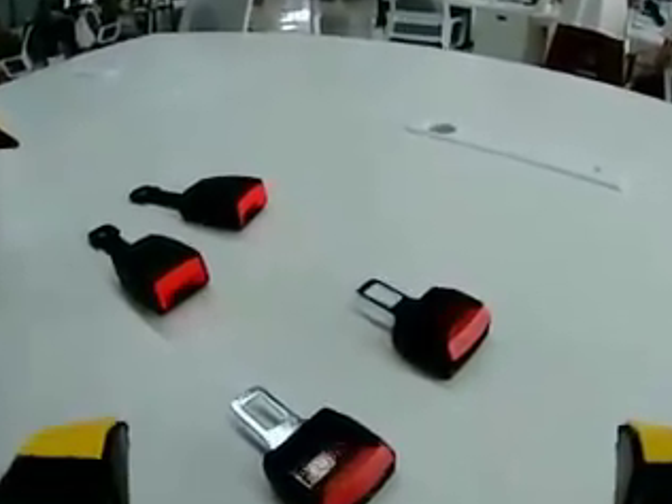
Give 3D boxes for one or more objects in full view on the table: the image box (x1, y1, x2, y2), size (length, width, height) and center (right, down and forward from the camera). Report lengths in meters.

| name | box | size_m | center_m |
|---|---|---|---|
| black seat belt buckle | [357, 279, 491, 379] | [0.079, 0.049, 0.029] | [0.054, 0.044, 0.276] |

